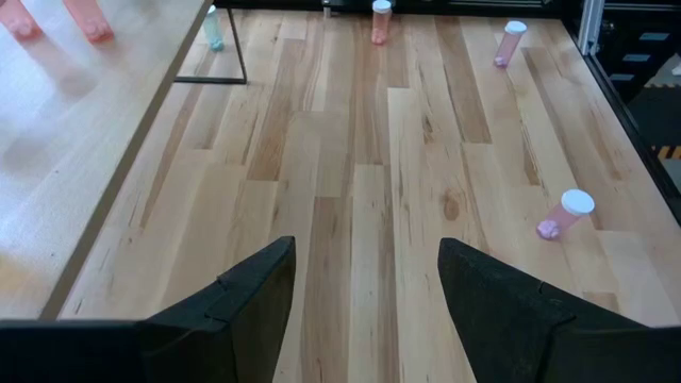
If the photo is cropped starting at the upper edge, would the small orange bottle near (100, 31) be removed before the pink bottle near (576, 206)?
a) no b) yes
Answer: b
If the hand sits mid-frame, which side of it, left or right, has more room to spare because of the small orange bottle near (100, 31)?
a) left b) right
Answer: b
Were the small orange bottle near (100, 31) exchanged with an item placed at the very middle of the picture, in which direction, left or right, would the item be carried?
a) right b) left
Answer: b
Does the pink bottle near (576, 206) lie within pixel columns width / 2 to width?
a) no b) yes
Answer: b
